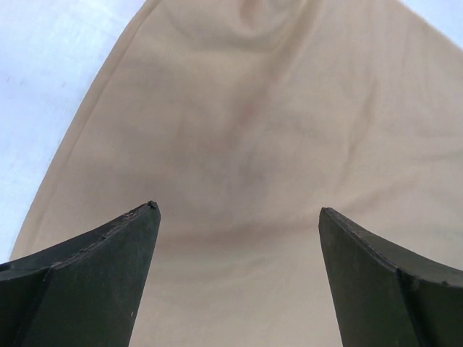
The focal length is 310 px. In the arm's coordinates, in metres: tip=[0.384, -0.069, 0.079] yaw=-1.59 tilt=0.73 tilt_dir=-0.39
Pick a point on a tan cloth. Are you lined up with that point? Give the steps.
Tan cloth: pixel (273, 108)
Going straight down, the gripper lands at: (209, 181)
Offset right in the image ≈ 0.045 m
Offset up in the image ≈ 0.049 m
Image right, in the arm's axes = (cos(yaw), sin(yaw)) = (cos(-1.59), sin(-1.59)) = (-0.019, -1.000)
Image up, in the arm's axes = (-sin(yaw), cos(yaw)) = (1.000, -0.019)
Move = offset right × image right + offset up × image up = 0.045 × (-0.019, -1.000) + 0.049 × (1.000, -0.019) = (0.048, -0.046) m
Goal = tip + move = (0.384, -0.069) + (0.048, -0.046) = (0.432, -0.115) m
Length of the move = √(0.048² + (-0.046)²) = 0.066 m
Lined up (within 0.02 m)? 0.066 ≥ 0.02, so no
